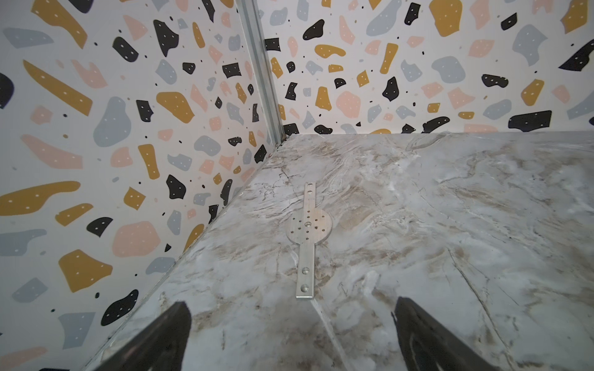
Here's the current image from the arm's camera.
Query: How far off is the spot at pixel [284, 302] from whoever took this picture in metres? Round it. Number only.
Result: 0.22
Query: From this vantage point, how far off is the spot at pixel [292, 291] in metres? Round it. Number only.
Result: 0.23
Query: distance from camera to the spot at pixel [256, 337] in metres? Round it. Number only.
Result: 0.20
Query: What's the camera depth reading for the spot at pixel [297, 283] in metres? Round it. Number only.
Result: 0.23
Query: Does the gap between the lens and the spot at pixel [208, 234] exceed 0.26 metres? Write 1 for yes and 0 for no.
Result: 1
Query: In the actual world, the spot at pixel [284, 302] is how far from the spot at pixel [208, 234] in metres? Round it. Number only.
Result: 0.17
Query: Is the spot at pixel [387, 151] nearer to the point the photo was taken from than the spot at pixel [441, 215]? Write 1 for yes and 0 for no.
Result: 0
